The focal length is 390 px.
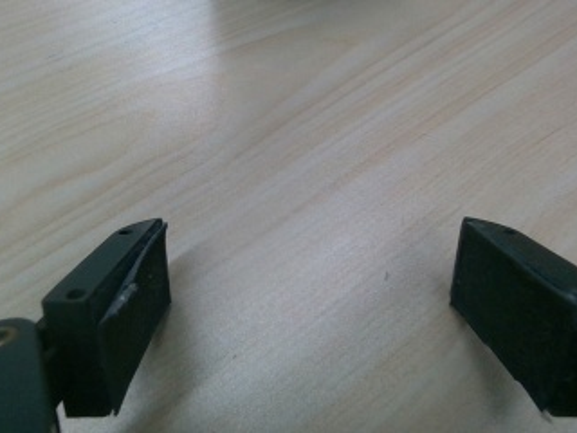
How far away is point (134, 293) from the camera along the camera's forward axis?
0.229 ft

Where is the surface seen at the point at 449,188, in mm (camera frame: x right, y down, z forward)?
(49, -9, 121)

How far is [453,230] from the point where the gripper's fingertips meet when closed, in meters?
0.042

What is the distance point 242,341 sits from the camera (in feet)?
0.321

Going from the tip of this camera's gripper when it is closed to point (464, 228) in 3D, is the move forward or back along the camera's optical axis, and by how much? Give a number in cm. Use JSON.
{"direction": "back", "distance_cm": 2.6}

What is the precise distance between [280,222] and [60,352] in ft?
0.220

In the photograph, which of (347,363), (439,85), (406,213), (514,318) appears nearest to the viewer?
(514,318)

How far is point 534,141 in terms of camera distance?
13.1 cm

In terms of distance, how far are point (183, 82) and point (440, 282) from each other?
109mm

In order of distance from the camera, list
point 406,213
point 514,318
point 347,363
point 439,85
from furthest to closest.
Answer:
point 439,85 → point 406,213 → point 347,363 → point 514,318

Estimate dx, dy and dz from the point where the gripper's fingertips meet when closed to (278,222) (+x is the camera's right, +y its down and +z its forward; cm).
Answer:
(-0.8, -0.5, 0.1)

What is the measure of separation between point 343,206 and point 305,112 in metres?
0.039

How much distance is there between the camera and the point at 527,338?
0.230 ft

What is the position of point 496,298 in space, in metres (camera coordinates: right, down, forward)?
(0.040, 0.016, 0.077)

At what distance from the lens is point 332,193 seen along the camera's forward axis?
0.391 feet

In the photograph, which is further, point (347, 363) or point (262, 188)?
point (262, 188)

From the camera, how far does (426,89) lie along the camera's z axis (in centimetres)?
14.2

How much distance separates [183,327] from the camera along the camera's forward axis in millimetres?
99

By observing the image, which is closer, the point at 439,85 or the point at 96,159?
the point at 96,159

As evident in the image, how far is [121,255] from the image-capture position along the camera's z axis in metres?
0.071

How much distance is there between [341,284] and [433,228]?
33 mm

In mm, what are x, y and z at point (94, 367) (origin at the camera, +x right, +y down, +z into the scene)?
(-31, 24, 60)

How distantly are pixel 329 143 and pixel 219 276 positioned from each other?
56mm

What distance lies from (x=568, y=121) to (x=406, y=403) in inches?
4.38

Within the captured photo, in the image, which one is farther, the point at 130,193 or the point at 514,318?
the point at 130,193

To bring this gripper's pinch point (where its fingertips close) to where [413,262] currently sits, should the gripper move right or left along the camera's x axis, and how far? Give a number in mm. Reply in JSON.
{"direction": "right", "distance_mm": 29}

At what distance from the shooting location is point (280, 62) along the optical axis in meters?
0.147
